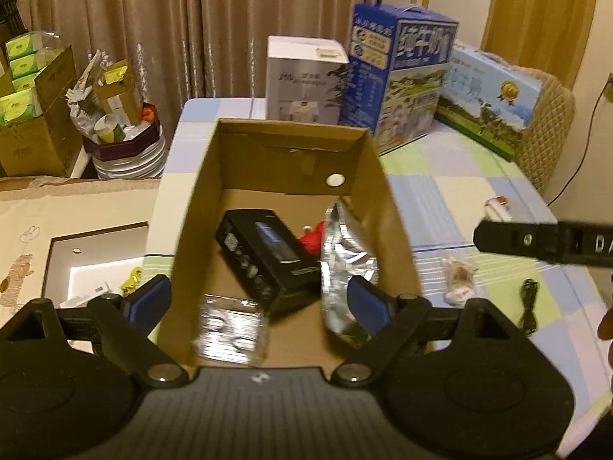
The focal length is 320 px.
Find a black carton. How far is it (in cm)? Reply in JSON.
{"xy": [264, 252], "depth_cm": 35.2}
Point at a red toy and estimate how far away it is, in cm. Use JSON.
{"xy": [312, 237], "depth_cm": 40.1}
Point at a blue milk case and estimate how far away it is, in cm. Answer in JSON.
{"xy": [403, 66], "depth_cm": 47.4}
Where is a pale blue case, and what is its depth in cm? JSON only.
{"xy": [489, 101], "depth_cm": 59.5}
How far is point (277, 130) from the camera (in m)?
0.442
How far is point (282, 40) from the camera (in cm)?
55.6
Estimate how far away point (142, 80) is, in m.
1.552
